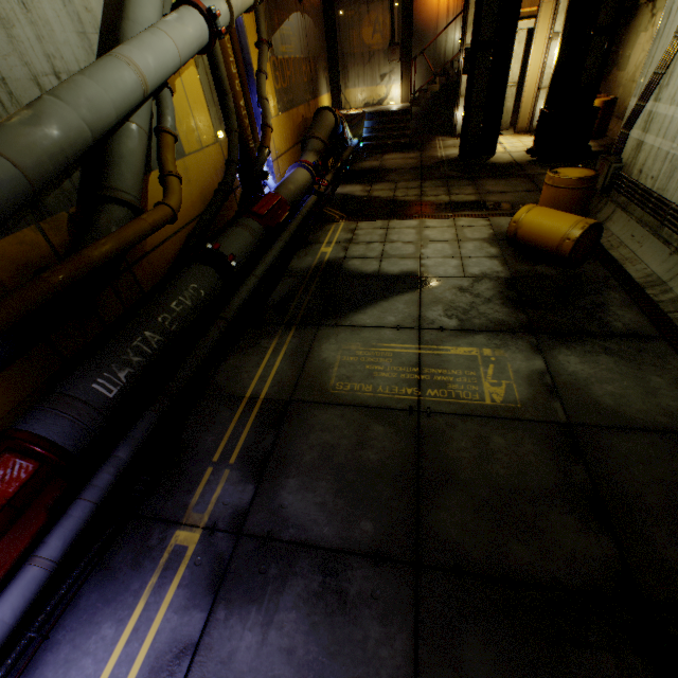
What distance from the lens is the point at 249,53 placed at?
880cm

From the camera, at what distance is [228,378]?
4469mm

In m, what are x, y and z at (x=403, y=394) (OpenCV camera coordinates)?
(0.75, 0.65, 3.97)

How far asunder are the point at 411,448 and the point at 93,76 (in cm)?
495

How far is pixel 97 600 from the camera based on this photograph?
8.75ft

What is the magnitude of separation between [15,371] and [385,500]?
4.31 m

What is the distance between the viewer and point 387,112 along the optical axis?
49.3ft

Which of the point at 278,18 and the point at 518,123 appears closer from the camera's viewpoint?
the point at 278,18

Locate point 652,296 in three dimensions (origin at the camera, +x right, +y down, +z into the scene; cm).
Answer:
(455, -62, 492)

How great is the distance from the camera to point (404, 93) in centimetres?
1641

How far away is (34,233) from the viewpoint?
3.98 meters

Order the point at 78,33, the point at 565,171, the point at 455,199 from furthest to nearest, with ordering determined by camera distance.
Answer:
the point at 455,199 > the point at 565,171 > the point at 78,33

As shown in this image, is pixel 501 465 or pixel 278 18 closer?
pixel 501 465

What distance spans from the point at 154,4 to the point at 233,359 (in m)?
5.00

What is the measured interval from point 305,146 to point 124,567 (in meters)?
11.7

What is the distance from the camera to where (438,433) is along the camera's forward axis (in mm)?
3521

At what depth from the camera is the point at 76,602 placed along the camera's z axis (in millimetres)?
2668

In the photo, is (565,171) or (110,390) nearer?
(110,390)

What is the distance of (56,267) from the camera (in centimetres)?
328

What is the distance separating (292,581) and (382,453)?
4.35 feet

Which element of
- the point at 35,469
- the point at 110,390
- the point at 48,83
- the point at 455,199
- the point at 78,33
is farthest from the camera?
the point at 455,199

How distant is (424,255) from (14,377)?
6.36 metres

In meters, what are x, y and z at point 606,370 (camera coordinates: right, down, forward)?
(3.12, 0.36, 3.96)
